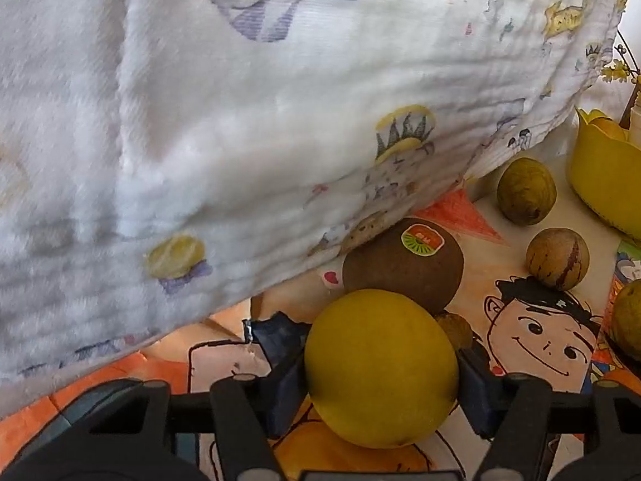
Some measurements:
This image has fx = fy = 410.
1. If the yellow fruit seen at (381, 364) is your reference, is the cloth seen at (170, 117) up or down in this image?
up
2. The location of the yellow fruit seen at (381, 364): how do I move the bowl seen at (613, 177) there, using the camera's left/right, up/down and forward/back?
left: 24.9 cm, down: 11.8 cm and back: 26.6 cm
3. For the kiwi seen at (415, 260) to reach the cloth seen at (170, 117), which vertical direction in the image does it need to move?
up
